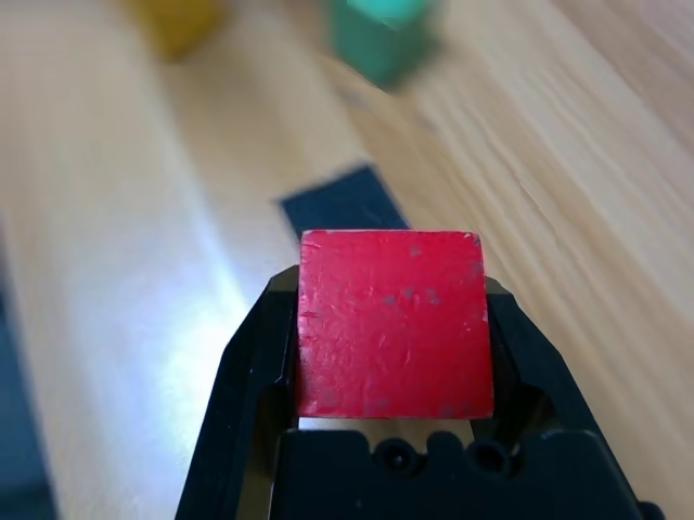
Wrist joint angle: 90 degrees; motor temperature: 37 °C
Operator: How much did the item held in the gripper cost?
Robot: The photo can't show what it cost, so I can't tell.
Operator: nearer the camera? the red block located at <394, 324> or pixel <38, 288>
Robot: The red block located at <394, 324> is in front.
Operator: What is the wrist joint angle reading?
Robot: The wrist joint angle reads 90 degrees.
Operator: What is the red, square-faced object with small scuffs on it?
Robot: A red block
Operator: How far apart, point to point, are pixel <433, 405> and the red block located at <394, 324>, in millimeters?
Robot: Just about 19 mm.
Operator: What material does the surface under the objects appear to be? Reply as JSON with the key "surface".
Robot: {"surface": "wood"}
